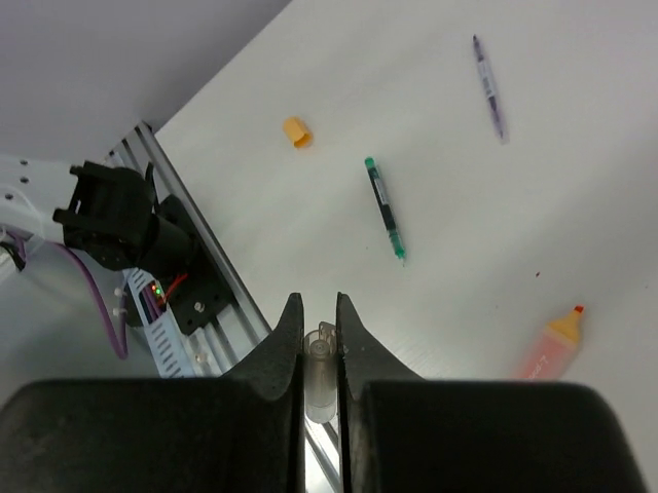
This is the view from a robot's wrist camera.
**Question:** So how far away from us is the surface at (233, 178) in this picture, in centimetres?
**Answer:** Approximately 50.7 centimetres.

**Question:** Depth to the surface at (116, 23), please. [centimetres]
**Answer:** 55.9 centimetres from the camera.

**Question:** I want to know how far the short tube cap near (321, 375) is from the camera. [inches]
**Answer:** Depth: 4.2 inches.

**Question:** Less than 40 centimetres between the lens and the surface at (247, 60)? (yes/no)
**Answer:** no

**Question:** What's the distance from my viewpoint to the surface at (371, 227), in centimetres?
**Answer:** 39.1 centimetres from the camera.

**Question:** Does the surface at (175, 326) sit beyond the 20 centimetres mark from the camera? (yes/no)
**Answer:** yes

